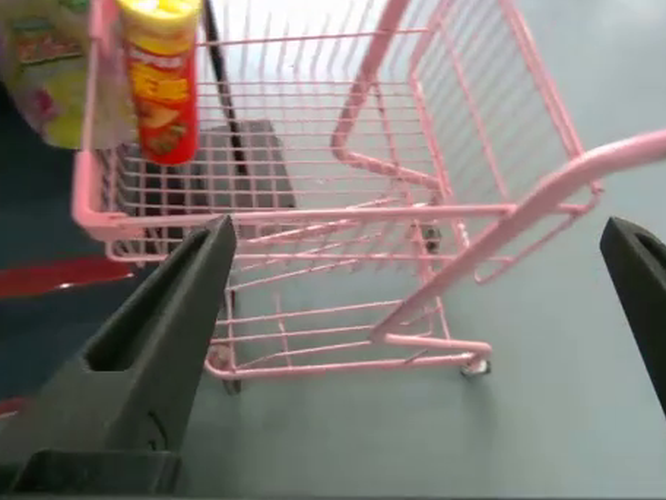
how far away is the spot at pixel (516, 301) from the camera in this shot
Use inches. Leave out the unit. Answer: 46.2
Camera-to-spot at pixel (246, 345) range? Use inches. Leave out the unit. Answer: 41.4
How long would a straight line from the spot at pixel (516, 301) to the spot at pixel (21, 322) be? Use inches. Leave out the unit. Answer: 42.5
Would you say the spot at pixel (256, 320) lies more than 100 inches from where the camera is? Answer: No.
